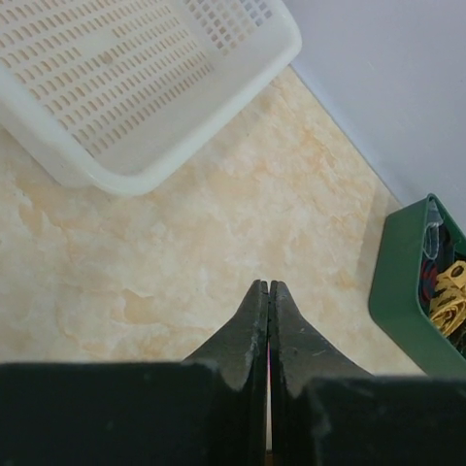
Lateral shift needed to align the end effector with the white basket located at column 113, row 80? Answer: 151mm to the left
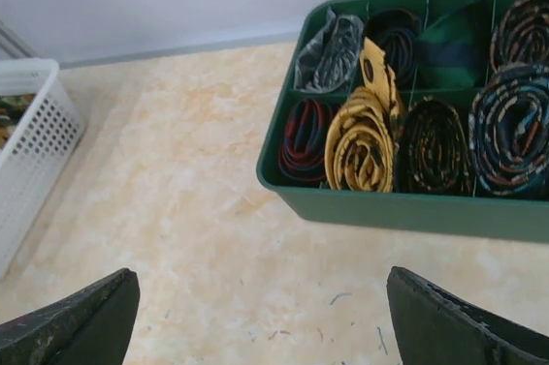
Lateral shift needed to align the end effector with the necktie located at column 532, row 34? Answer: 226mm to the right
